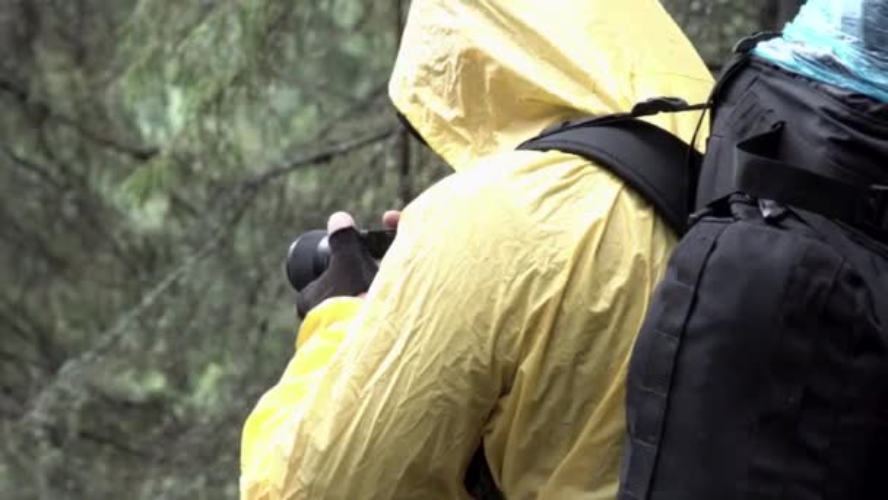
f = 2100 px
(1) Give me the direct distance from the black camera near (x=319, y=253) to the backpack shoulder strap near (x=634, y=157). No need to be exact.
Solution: approx 0.6 m
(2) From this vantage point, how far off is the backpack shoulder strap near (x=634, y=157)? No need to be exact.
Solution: Looks like 2.2 m.
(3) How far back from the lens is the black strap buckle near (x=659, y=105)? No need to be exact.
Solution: Maybe 2.2 m.
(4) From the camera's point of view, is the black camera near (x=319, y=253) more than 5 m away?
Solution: No.
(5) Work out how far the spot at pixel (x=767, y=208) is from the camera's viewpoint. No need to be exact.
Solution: Maybe 2.0 m.
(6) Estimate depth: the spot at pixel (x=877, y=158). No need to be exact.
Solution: 2.0 m from the camera.
